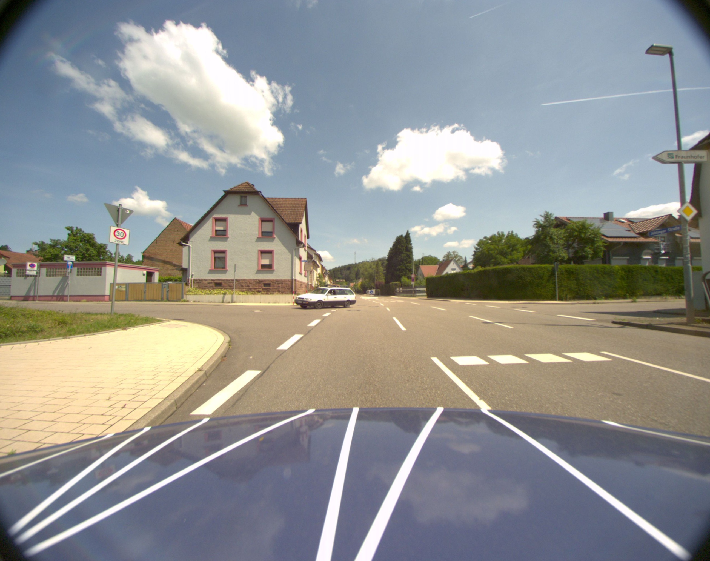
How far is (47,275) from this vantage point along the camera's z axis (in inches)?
825

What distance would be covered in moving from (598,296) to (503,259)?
4554 centimetres

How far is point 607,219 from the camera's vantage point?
27839mm

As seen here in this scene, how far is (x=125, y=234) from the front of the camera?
29.4 ft

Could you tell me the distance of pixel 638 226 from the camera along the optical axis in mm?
26020

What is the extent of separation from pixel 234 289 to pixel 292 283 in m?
4.82

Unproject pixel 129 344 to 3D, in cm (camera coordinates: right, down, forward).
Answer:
(-573, 154, 628)

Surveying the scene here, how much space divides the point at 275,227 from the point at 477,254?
63.8 meters

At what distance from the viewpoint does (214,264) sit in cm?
2199

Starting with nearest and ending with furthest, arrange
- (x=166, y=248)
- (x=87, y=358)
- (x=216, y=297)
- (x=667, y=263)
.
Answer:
(x=87, y=358), (x=216, y=297), (x=667, y=263), (x=166, y=248)

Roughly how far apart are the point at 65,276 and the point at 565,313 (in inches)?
1454

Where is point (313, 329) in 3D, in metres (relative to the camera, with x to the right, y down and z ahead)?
(-1.53, 1.66, 8.89)

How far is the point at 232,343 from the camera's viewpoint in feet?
23.3

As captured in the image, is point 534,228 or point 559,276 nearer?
point 559,276

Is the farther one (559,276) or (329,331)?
(559,276)

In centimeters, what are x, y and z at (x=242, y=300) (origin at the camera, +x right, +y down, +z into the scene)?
(-935, 144, 2038)

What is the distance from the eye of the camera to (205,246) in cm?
2198

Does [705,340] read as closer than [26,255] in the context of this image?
Yes

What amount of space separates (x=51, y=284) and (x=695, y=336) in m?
37.3

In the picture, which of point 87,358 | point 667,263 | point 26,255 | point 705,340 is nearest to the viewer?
point 87,358

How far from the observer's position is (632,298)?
2112 cm

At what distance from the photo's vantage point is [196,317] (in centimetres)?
1156

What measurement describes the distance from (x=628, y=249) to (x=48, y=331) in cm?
3887
